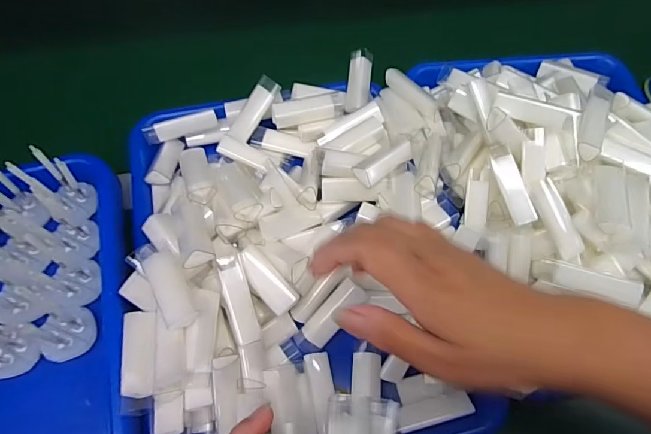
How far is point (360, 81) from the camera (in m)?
0.41
